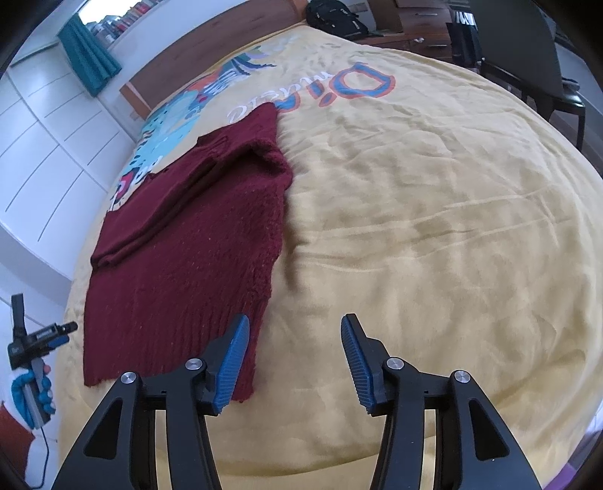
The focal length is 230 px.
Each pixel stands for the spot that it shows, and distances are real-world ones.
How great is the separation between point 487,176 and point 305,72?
57.6 cm

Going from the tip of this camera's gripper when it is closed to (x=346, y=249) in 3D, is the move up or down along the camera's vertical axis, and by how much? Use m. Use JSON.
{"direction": "up", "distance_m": 0.043}

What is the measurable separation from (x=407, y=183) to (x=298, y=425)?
21.7 cm

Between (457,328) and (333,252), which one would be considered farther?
(333,252)

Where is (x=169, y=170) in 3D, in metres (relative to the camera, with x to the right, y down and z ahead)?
(-0.263, -0.177, 0.405)

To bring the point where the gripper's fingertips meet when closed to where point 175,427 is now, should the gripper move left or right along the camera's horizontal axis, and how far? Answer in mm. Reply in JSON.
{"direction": "left", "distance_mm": 35}

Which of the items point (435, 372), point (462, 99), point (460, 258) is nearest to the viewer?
point (435, 372)

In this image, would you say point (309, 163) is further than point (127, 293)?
No

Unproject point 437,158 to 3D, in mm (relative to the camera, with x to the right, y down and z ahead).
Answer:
(138, -97, 185)

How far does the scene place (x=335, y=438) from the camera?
0.389 ft

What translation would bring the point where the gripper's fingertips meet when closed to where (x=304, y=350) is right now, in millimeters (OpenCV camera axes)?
(4, 31, 29)

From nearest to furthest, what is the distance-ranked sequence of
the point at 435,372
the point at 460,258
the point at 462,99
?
the point at 435,372, the point at 460,258, the point at 462,99

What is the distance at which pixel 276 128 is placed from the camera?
1.058 feet

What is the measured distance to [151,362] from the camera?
198mm

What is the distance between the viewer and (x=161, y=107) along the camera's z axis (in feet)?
3.84

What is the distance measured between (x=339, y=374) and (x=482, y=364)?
10.0 cm

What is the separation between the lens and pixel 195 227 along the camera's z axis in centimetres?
26.4

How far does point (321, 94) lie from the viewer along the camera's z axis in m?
0.34

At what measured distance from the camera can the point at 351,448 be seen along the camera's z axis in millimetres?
111

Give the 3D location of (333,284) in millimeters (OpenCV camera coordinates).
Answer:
(27, 20, 175)

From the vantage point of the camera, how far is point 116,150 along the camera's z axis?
1.33 meters

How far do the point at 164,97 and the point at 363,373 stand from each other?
81.57 inches

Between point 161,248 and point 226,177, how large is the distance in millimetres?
132

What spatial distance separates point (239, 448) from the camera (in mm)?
133

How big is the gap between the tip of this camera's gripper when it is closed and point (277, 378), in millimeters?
61

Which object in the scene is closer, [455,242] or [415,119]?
[455,242]

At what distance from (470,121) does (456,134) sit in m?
0.05
